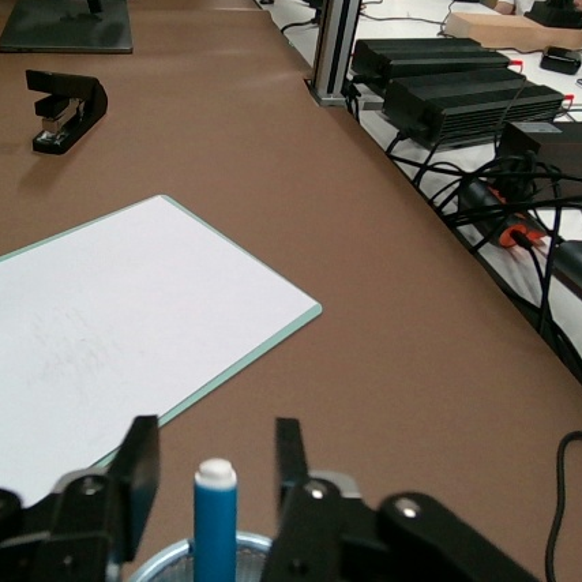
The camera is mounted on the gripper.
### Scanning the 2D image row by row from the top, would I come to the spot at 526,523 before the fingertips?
No.

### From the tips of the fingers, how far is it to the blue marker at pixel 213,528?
2.8 cm.

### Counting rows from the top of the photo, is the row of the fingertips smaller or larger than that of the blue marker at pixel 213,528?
Smaller.

